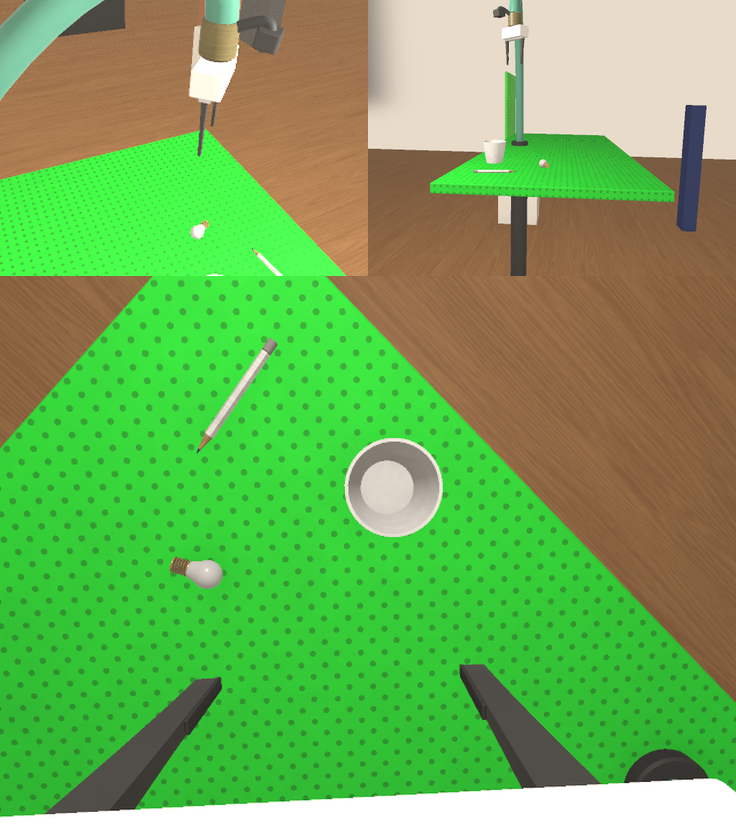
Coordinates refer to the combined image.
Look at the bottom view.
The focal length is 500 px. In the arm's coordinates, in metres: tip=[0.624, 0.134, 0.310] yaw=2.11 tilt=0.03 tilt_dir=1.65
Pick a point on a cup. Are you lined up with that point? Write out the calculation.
Cup: at (393, 487)
Spot straight below the gripper: (346, 542)
Gap right in the image ≈ 0.053 m
Gap up in the image ≈ 0.055 m
Image right, in the arm's axes = (cos(yaw), sin(yaw)) = (cos(2.11), sin(2.11)) = (-0.513, 0.858)
Image up, in the arm's axes = (-sin(yaw), cos(yaw)) = (-0.858, -0.513)
Move = gap right × image right + gap up × image up = 0.053 × (-0.513, 0.858) + 0.055 × (-0.858, -0.513) = (-0.074, 0.017) m
Target = tip + move = (0.624, 0.134) + (-0.074, 0.017) = (0.550, 0.151) m
Distance to move = √((-0.074)² + 0.017²) = 0.076 m
Lined up (within 0.02 m)? 0.076 ≥ 0.02, so no
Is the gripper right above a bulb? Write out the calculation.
Bulb: at (197, 572)
Spot straight below the gripper: (346, 542)
Gap right in the image ≈ -0.146 m
Gap up in the image ≈ -0.018 m
Image right, in the arm's axes = (cos(yaw), sin(yaw)) = (cos(2.11), sin(2.11)) = (-0.513, 0.858)
Image up, in the arm's axes = (-sin(yaw), cos(yaw)) = (-0.858, -0.513)
Move = gap right × image right + gap up × image up = -0.146 × (-0.513, 0.858) + (-0.018) × (-0.858, -0.513) = (0.090, -0.116) m
Target = tip + move = (0.624, 0.134) + (0.090, -0.116) = (0.714, 0.018) m
Distance to move = √(0.090² + (-0.116)²) = 0.147 m
Lined up (within 0.02 m)? 0.147 ≥ 0.02, so no
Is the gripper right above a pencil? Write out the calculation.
Pencil: at (238, 392)
Spot straight below the gripper: (346, 542)
Gap right in the image ≈ -0.096 m
Gap up in the image ≈ 0.153 m
Image right, in the arm's axes = (cos(yaw), sin(yaw)) = (cos(2.11), sin(2.11)) = (-0.513, 0.858)
Image up, in the arm's axes = (-sin(yaw), cos(yaw)) = (-0.858, -0.513)
Move = gap right × image right + gap up × image up = -0.096 × (-0.513, 0.858) + 0.153 × (-0.858, -0.513) = (-0.082, -0.161) m
Target = tip + move = (0.624, 0.134) + (-0.082, -0.161) = (0.542, -0.027) m
Distance to move = √((-0.082)² + (-0.161)²) = 0.181 m
Lined up (within 0.02 m)? 0.181 ≥ 0.02, so no
